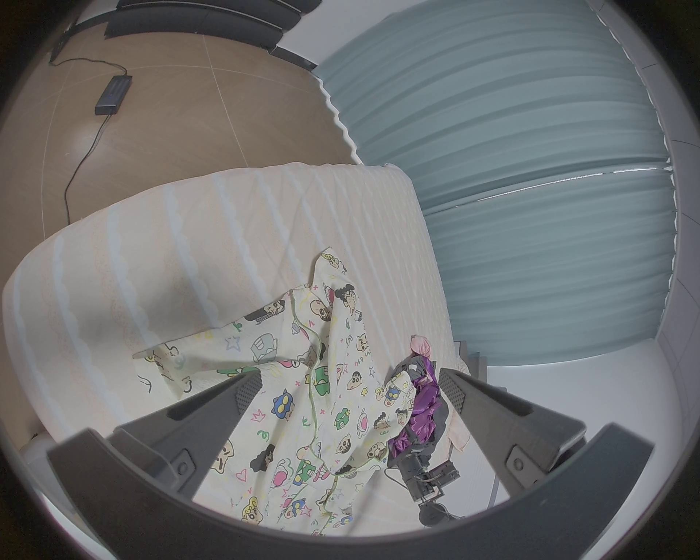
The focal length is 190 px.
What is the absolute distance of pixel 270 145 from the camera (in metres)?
0.771

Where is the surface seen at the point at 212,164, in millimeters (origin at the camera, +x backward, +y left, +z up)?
(-546, 518, 438)

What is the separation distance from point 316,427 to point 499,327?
6.174 feet

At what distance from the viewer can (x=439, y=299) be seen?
1.075 m

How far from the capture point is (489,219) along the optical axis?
1122 mm

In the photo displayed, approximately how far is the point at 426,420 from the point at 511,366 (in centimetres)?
188.7

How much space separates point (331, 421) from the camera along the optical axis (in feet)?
0.985

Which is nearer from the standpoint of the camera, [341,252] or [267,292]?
[267,292]

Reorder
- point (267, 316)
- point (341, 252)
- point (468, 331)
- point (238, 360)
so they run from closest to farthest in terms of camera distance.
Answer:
1. point (238, 360)
2. point (267, 316)
3. point (341, 252)
4. point (468, 331)

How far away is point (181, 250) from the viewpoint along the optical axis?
0.570 ft

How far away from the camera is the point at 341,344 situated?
0.304 meters

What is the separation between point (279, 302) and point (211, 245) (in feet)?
0.393

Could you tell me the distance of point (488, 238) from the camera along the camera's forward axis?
118.6 centimetres

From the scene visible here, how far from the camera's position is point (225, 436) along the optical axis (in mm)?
53

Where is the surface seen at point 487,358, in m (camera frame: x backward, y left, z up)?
(-1.658, -1.487, -0.848)

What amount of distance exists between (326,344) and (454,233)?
1376mm

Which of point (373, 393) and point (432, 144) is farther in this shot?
point (432, 144)

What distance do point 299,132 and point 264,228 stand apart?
1065 millimetres

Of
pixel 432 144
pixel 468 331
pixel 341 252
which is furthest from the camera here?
pixel 468 331

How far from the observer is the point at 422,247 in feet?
3.070

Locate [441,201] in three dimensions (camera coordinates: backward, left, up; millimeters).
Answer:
(-1247, -678, 579)

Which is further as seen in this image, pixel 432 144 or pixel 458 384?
pixel 432 144

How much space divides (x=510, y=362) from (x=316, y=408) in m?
2.273
